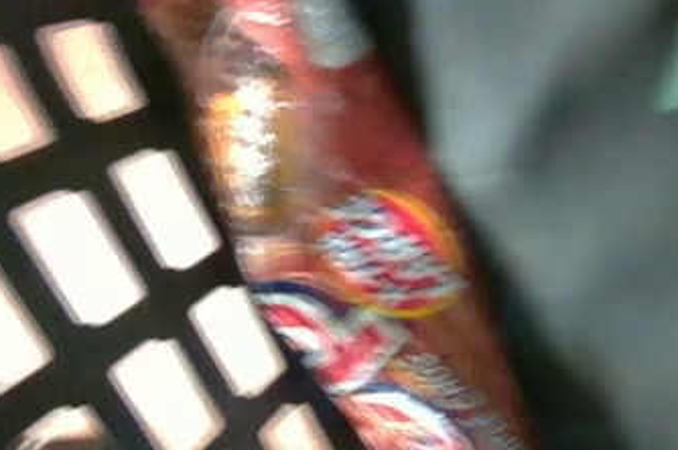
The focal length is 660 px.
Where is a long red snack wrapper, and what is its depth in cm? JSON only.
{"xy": [331, 199], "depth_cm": 13.6}
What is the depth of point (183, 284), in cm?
14.5
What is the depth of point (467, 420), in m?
0.150
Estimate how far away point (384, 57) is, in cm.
13.7
